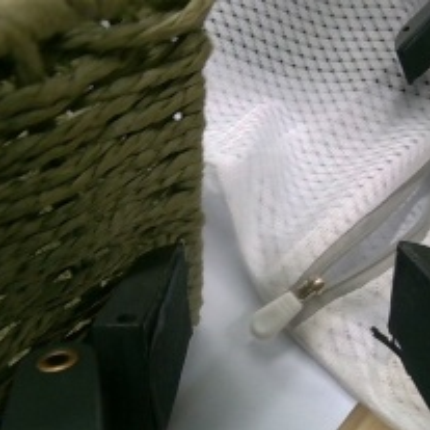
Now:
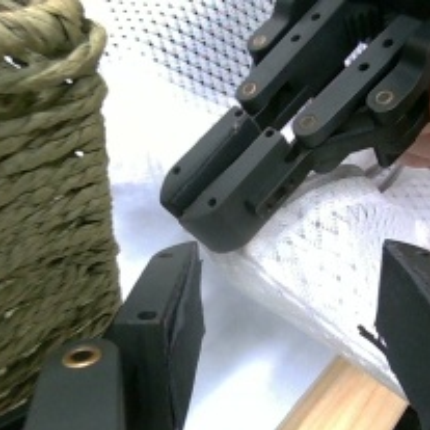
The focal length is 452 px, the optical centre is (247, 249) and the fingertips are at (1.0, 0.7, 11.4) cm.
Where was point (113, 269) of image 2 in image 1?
[198, 240]
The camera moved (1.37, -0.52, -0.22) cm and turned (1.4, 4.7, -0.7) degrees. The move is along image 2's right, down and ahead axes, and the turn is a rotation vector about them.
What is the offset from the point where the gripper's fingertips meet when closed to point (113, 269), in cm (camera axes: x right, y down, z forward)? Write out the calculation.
In image 1: (198, 240)
Lens distortion: small
Without the rotation = (198, 240) rotated by (-1.4, -4.7, 0.7) degrees = (160, 250)
Shift in x = 160 - 113 = 47 px
Pixels from centre = 160 - 247 = -87 px
Depth = (focal length * move right - pixels from centre * move ahead) / shift = (452 * 1.37 - (-87) * (-0.22)) / 47 = (619.24 - 19.14) / 47 = 600.1 / 47 = 12.8 cm
Right of the camera = (x - centre x) * depth / focal length = (113 - 247) * 12.8 / 452 = -3.8 cm
Down from the camera = (y - centre y) * depth / focal length = (269 - 249) * 12.8 / 452 = 0.6 cm
Offset = (right, down, depth) - fingertips = (-3.8, 0.6, 12.8) - (1.0, 0.7, 11.4) = (-4.8, -0.1, 1.4) cm
Between the fingers? maybe
